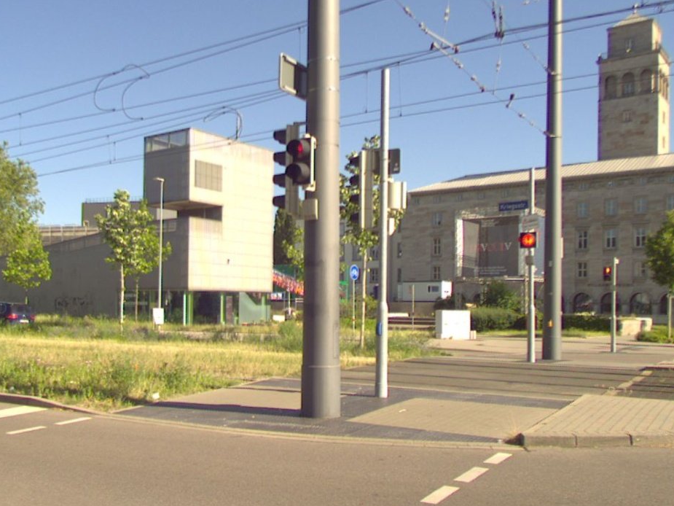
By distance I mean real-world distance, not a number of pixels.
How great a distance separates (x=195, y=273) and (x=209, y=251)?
6.96 feet

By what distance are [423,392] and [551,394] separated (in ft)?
6.37

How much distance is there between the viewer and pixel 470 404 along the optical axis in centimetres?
966

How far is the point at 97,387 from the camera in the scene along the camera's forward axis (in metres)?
10.6

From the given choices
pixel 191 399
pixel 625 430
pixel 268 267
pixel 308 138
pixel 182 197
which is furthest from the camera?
pixel 268 267

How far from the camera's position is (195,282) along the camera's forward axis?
162 ft

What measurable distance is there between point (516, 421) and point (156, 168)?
150 feet

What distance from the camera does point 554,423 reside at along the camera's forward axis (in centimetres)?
781

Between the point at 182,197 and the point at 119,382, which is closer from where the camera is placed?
the point at 119,382

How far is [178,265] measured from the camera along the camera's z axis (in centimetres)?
4926

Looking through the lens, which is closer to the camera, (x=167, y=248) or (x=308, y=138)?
(x=308, y=138)

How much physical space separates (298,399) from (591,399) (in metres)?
4.04

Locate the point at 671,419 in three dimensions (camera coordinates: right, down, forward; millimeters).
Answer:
(3435, 1696, 8095)

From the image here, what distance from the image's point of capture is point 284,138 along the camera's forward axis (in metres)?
9.08

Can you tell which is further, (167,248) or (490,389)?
(167,248)

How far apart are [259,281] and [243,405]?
46.2 metres

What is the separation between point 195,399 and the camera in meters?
10.1

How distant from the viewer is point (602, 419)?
8.13m

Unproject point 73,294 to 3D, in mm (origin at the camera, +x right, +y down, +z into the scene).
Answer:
(-20855, 3144, 55313)

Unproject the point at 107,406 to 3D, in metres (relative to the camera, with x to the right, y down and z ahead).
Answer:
(-3.07, 1.99, 9.36)

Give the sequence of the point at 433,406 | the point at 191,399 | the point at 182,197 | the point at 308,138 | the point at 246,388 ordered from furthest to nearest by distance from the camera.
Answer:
the point at 182,197 → the point at 246,388 → the point at 191,399 → the point at 433,406 → the point at 308,138

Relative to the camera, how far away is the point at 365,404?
9.62 m

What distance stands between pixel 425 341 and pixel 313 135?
1394 centimetres
